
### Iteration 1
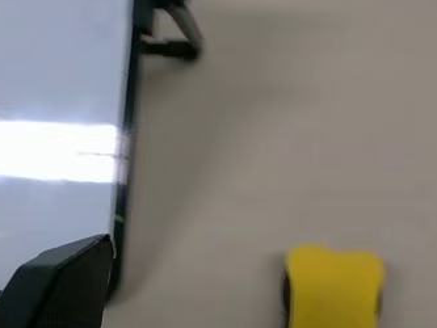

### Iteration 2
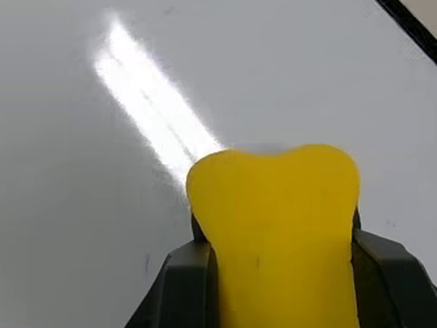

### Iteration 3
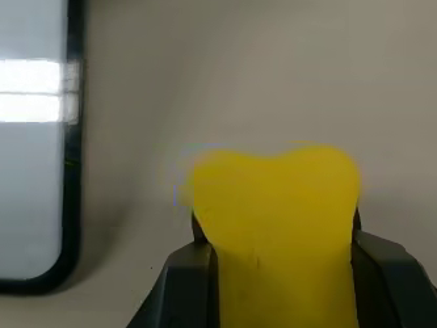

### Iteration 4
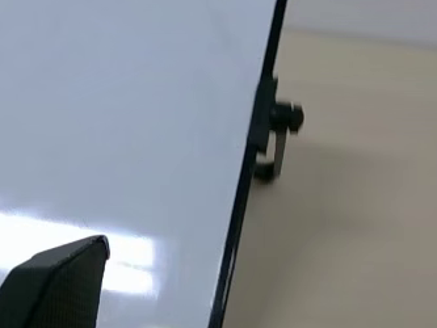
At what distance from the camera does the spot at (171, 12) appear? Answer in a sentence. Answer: The camera sees the spot at (171, 12) at a depth of 26.0 centimetres.
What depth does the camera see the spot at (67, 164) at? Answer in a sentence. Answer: Relative to the camera, the spot at (67, 164) sits at a depth of 23.0 centimetres.
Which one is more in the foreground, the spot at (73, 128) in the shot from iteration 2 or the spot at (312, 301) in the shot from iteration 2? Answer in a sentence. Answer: Comparing how far the spot at (73, 128) in the shot from iteration 2 and the spot at (312, 301) in the shot from iteration 2 are from the camera, the nearer is the spot at (312, 301) in the shot from iteration 2.
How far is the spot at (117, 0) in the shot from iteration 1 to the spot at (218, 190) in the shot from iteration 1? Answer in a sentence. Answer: Taking depth into account, the spot at (117, 0) in the shot from iteration 1 and the spot at (218, 190) in the shot from iteration 1 are 9.0 centimetres apart.
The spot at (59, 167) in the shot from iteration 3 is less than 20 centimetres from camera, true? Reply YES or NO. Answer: YES.
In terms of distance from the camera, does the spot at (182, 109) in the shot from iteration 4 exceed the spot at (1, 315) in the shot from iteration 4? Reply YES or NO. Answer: YES.
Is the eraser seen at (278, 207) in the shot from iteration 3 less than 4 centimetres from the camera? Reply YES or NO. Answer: NO.
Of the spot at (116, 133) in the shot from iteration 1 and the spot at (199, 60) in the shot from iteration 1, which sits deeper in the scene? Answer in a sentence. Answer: Between the spot at (116, 133) in the shot from iteration 1 and the spot at (199, 60) in the shot from iteration 1, the one lying at greater depth is the spot at (199, 60) in the shot from iteration 1.
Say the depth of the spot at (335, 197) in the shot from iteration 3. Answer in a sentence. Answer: Along the camera's viewing axis, the spot at (335, 197) in the shot from iteration 3 is 9.9 centimetres out.
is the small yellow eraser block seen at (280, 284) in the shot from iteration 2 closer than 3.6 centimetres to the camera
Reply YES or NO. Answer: NO.
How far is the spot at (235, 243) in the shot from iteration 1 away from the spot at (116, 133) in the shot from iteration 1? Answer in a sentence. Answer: Taking depth into account, the spot at (235, 243) in the shot from iteration 1 and the spot at (116, 133) in the shot from iteration 1 are 6.6 centimetres apart.
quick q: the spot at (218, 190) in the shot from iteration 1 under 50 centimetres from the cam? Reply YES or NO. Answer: YES.
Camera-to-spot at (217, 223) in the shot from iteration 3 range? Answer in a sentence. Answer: The spot at (217, 223) in the shot from iteration 3 appears at a camera distance of 9.4 centimetres.
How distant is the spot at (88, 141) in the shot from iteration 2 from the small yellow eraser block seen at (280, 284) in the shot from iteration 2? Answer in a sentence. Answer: Between the small yellow eraser block seen at (280, 284) in the shot from iteration 2 and the spot at (88, 141) in the shot from iteration 2, the distance is 7.1 centimetres.
